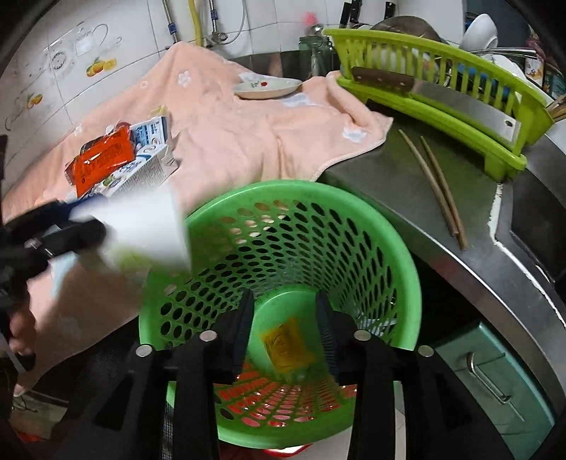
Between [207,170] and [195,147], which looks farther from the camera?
[195,147]

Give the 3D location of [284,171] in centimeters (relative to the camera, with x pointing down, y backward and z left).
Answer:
(-8.7, -26.7, -0.3)

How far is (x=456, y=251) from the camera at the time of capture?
15.0cm

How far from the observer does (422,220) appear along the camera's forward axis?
17.6 cm

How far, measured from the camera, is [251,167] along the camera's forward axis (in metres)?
0.253

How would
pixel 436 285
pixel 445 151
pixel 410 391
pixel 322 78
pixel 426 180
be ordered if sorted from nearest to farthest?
1. pixel 410 391
2. pixel 436 285
3. pixel 426 180
4. pixel 445 151
5. pixel 322 78

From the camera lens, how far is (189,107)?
43.9cm

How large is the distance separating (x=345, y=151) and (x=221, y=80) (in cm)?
46.5

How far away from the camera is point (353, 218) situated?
0.185 m

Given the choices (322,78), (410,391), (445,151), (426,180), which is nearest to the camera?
(410,391)

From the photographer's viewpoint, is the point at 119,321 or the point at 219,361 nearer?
the point at 219,361

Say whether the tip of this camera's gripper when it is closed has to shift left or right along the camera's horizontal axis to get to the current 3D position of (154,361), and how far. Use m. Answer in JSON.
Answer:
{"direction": "left", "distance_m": 0.046}

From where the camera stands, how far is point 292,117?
1.000ft

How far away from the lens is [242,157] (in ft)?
0.840

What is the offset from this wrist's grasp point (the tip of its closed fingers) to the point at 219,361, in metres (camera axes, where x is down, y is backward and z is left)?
(0.006, 0.064, 0.023)

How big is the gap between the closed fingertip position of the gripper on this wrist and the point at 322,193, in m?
0.109

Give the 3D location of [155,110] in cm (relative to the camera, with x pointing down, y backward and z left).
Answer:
(-30.2, -37.5, 29.3)

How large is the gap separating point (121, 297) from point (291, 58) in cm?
71.0

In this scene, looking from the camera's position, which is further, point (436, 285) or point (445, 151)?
point (445, 151)

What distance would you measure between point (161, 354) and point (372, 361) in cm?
7.6

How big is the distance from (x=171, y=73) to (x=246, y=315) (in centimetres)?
64.4

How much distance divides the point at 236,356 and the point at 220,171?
22.3 centimetres

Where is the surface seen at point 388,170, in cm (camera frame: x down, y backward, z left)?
(-8.3, -22.6, -12.6)

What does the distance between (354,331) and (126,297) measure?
0.280m

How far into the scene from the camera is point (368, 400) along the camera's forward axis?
1.80 inches

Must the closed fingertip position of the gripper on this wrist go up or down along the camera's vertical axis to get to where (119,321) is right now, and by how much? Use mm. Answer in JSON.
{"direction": "down", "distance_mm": 78}

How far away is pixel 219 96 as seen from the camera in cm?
45.2
